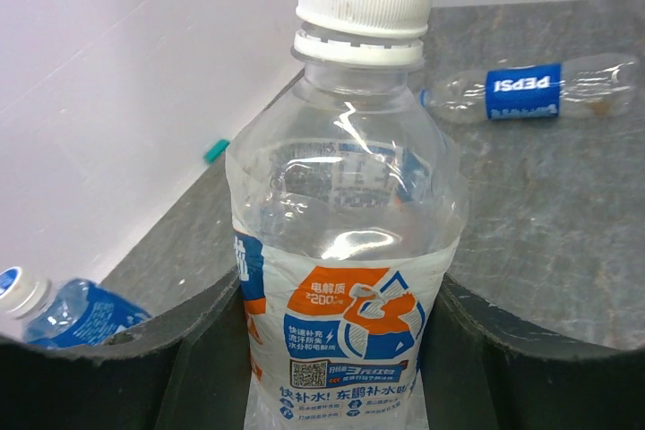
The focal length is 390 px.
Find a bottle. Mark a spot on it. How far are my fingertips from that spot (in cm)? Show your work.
Where the fingertips would meet: at (338, 264), depth ≈ 14.9 cm
Bottle: at (579, 89), depth ≈ 40.2 cm
Ahead = object depth − fingertip depth = 40.2 − 14.9 = 25.3 cm
Right of the fingertips ≈ 24.9 cm
Down from the fingertips ≈ -15.2 cm
Distance = √(ahead² + right² + down²) = √(25.3² + 24.9² + (-15.2)²) = 38.6 cm
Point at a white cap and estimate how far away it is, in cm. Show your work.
Pixel: (17, 290)
Opposite edges: (6, 313), (26, 271)
Size in pixels = √((26 − 6)² + (313 − 271)²) = 47 px
True size ≈ 3.0 cm
Depth = focal length × true size / size in pixels = 390 × 3.0 / 47 = 24.9 cm
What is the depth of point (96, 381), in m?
0.047
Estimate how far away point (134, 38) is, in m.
0.554
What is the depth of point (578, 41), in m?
0.506
